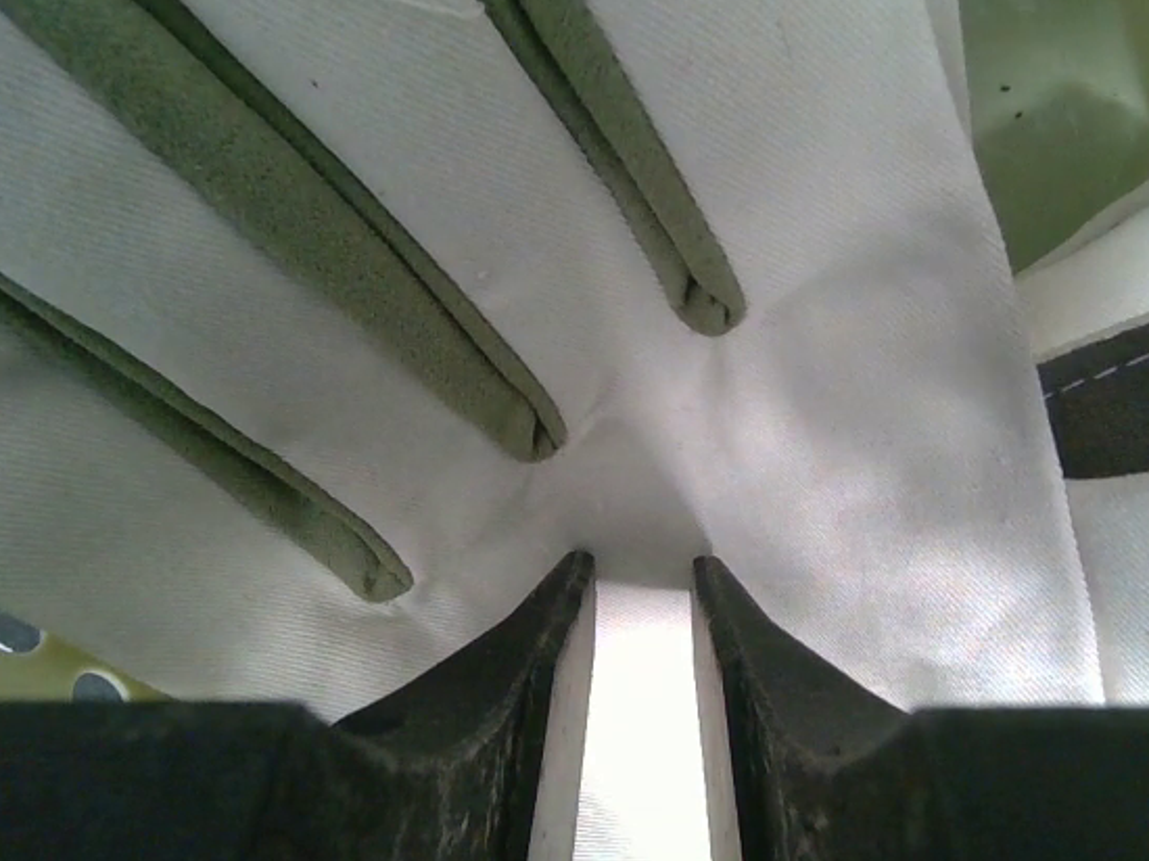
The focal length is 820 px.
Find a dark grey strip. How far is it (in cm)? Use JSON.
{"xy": [111, 26], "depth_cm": 8.2}
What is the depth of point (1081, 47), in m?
0.147
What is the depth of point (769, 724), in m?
0.073
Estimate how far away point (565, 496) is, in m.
0.128
